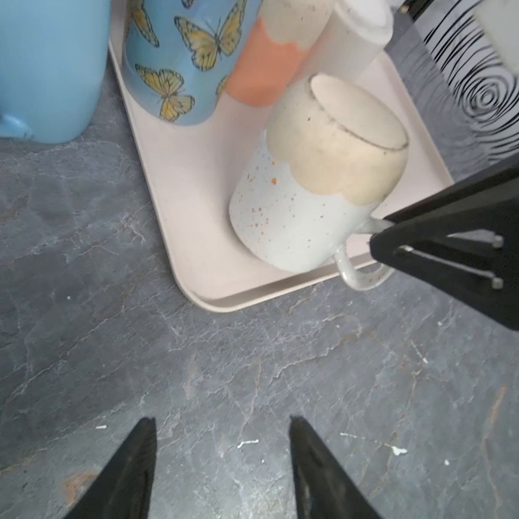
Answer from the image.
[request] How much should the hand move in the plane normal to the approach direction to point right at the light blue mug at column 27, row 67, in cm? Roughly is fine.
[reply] You'd move 9 centimeters to the left and 10 centimeters up.
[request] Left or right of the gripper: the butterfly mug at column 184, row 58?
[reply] For the butterfly mug at column 184, row 58, it's left.
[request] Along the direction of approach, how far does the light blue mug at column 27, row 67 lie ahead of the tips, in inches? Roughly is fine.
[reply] About 4 inches.
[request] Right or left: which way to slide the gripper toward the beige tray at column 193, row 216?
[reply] Left for the beige tray at column 193, row 216.
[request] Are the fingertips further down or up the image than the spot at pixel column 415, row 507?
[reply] The fingertips are further up in the image.
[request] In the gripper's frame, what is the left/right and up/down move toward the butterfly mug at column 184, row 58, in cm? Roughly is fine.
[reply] The sideways and vertical offset from the gripper's axis to the butterfly mug at column 184, row 58 is 2 centimeters to the left and 12 centimeters up.
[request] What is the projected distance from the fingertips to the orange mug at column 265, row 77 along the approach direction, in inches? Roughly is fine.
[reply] Close to 9 inches.
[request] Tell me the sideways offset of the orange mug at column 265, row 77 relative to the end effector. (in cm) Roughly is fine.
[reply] 4 centimeters to the right.
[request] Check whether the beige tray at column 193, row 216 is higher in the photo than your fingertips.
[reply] Yes.
